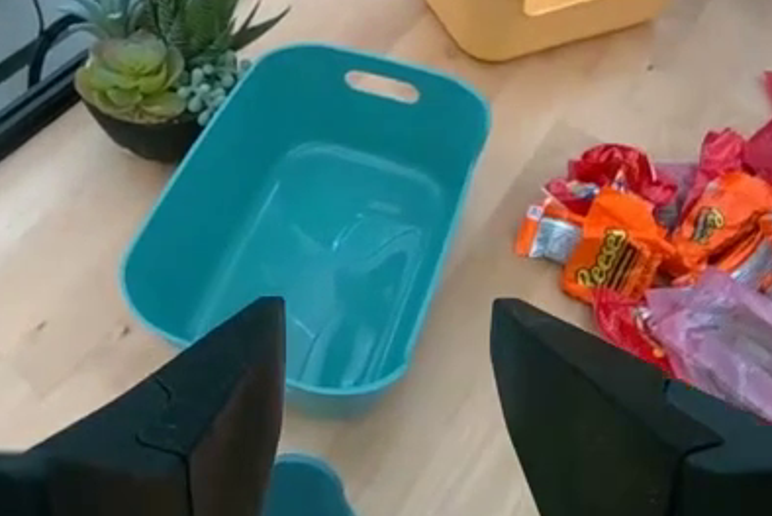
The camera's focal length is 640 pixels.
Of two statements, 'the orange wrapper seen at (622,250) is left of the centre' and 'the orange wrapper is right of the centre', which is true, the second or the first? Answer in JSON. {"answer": "the second"}
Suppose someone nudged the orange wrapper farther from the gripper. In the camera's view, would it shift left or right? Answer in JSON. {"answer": "right"}
